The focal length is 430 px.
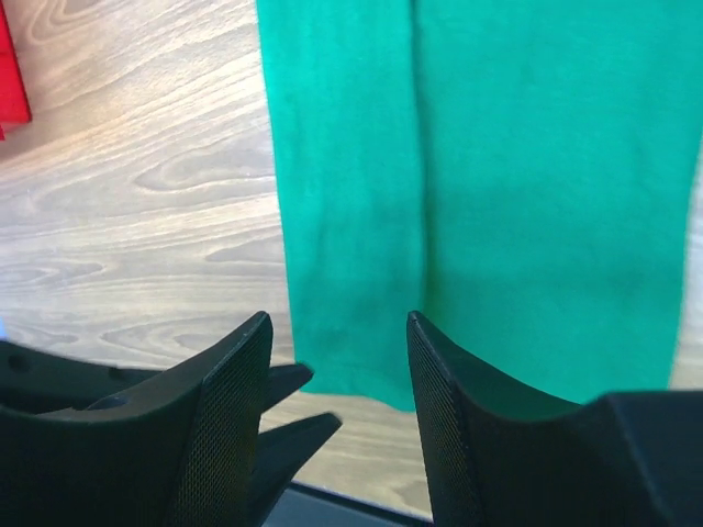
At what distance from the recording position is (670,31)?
162 millimetres

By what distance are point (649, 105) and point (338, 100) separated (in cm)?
14.7

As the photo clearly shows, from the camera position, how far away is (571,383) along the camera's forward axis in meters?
0.208

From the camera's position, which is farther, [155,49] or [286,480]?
[155,49]

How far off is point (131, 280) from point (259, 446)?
284 millimetres

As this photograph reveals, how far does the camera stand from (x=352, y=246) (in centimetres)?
25.5

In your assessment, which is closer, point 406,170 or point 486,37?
point 486,37

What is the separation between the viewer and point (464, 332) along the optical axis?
0.232 meters

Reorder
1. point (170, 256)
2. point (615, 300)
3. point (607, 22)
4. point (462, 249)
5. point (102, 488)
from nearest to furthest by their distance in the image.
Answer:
point (102, 488) → point (607, 22) → point (615, 300) → point (462, 249) → point (170, 256)

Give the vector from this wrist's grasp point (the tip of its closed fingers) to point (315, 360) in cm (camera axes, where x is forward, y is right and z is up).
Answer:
(14.0, -2.0, -4.4)

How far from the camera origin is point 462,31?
200mm

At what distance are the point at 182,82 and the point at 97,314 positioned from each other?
0.258 metres

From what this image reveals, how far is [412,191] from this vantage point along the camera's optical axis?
22.9 centimetres

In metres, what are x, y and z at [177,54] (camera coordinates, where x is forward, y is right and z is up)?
(0.295, -0.123, 0.146)

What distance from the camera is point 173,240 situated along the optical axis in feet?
1.124

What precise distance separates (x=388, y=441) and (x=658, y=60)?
0.803 ft

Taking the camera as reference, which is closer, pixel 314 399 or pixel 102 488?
pixel 102 488

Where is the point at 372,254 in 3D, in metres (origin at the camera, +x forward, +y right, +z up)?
(0.250, 0.011, 0.007)

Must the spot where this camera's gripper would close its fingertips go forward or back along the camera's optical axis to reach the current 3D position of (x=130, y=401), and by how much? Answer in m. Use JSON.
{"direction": "back", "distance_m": 0.072}

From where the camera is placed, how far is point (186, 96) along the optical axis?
300mm

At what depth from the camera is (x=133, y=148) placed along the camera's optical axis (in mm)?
342

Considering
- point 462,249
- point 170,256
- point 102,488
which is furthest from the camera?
point 170,256

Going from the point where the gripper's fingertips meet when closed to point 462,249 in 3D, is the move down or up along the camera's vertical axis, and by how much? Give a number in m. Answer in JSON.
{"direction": "up", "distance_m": 0.028}

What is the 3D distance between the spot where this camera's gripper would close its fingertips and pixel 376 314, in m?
0.111

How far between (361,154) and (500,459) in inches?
8.06

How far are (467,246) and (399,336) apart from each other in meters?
0.069

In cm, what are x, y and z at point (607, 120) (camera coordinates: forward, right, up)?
(17.8, 10.6, 6.1)
